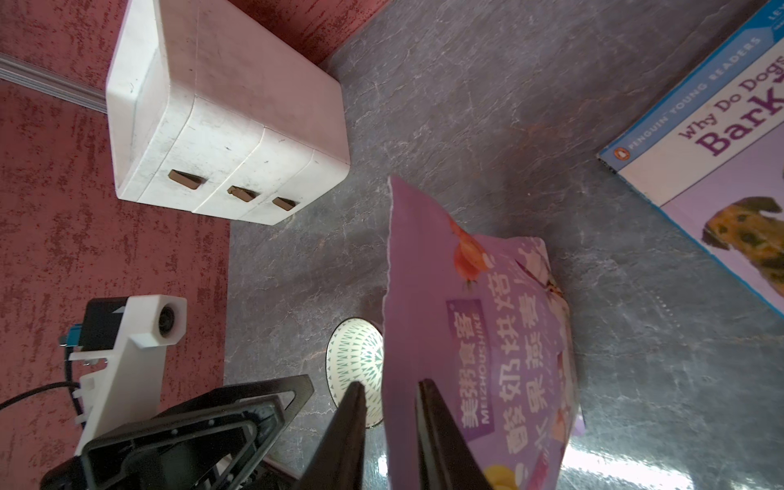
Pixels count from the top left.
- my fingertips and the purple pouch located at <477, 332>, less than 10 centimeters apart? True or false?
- True
